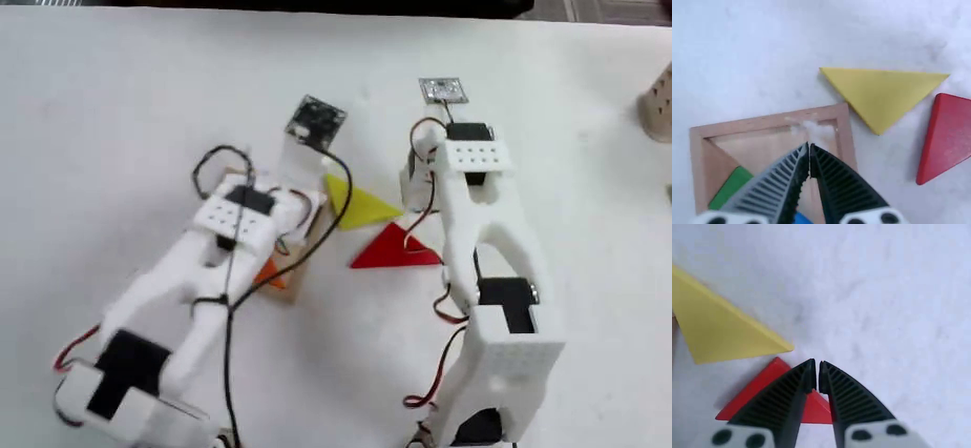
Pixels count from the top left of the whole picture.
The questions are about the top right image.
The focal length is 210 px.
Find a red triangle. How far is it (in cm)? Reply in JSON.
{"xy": [947, 137], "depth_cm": 14.9}
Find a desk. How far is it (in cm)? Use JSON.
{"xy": [741, 46], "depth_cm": 17.3}
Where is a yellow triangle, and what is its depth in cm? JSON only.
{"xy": [884, 95], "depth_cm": 15.6}
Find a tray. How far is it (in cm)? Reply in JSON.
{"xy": [765, 122], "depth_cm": 16.5}
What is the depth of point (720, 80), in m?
0.171
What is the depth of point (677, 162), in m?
0.167
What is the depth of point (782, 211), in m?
0.078
